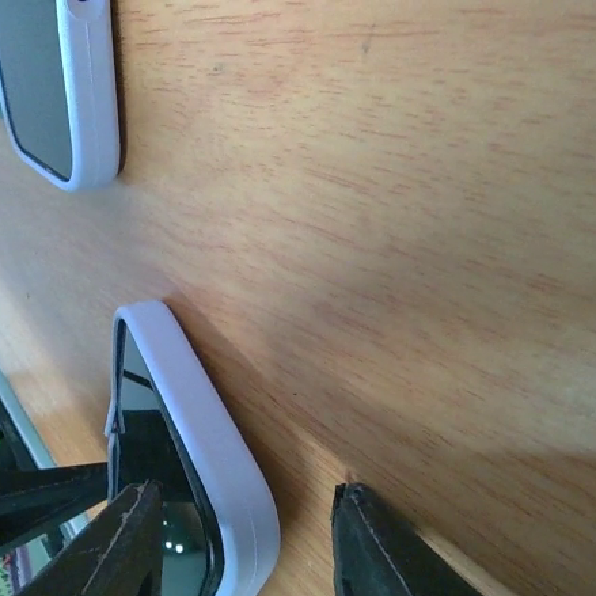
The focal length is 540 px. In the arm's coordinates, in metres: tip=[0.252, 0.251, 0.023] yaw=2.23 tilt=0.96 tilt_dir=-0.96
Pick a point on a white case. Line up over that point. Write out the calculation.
White case: pixel (240, 498)
Going straight down, the gripper lands at: (315, 477)
Gap right in the image ≈ -0.005 m
Gap up in the image ≈ -0.002 m
Image right, in the arm's axes = (cos(yaw), sin(yaw)) = (cos(2.23), sin(2.23)) = (-0.612, 0.790)
Image up, in the arm's axes = (-sin(yaw), cos(yaw)) = (-0.790, -0.612)
Move = gap right × image right + gap up × image up = -0.005 × (-0.612, 0.790) + (-0.002) × (-0.790, -0.612) = (0.005, -0.003) m
New position = tip + move = (0.252, 0.251) + (0.005, -0.003) = (0.257, 0.248) m
Distance to move = √(0.005² + (-0.003)²) = 0.006 m
Lined up already (within 0.02 m)? 0.006 < 0.02, so yes
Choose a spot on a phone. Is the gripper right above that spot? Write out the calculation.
Phone: pixel (50, 44)
Going straight down, the gripper lands at: (315, 477)
Gap right in the image ≈ -0.079 m
Gap up in the image ≈ 0.079 m
Image right, in the arm's axes = (cos(yaw), sin(yaw)) = (cos(2.23), sin(2.23)) = (-0.612, 0.790)
Image up, in the arm's axes = (-sin(yaw), cos(yaw)) = (-0.790, -0.612)
Move = gap right × image right + gap up × image up = -0.079 × (-0.612, 0.790) + 0.079 × (-0.790, -0.612) = (-0.014, -0.111) m
New position = tip + move = (0.252, 0.251) + (-0.014, -0.111) = (0.238, 0.140) m
Distance to move = √((-0.014)² + (-0.111)²) = 0.112 m
Lined up (within 0.02 m)? 0.112 ≥ 0.02, so no
